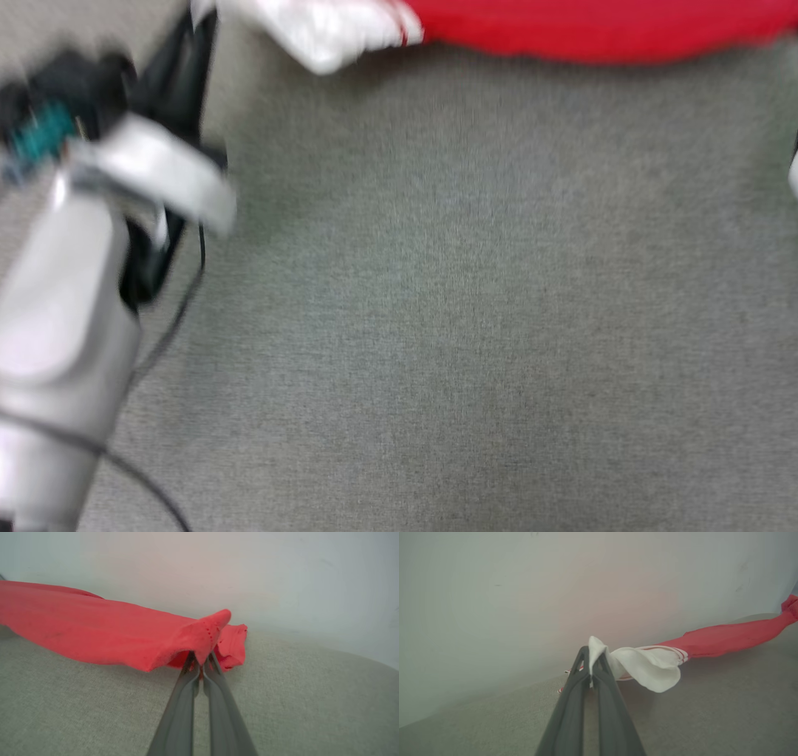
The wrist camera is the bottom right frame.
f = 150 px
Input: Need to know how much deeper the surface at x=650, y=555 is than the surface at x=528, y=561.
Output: 6.4 cm
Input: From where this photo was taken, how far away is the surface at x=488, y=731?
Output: 22.0 cm
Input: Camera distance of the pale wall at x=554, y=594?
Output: 39.0 cm
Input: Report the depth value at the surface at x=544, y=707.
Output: 25.1 cm
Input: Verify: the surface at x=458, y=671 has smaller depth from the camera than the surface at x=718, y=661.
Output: no
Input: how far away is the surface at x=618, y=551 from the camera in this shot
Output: 38.0 cm
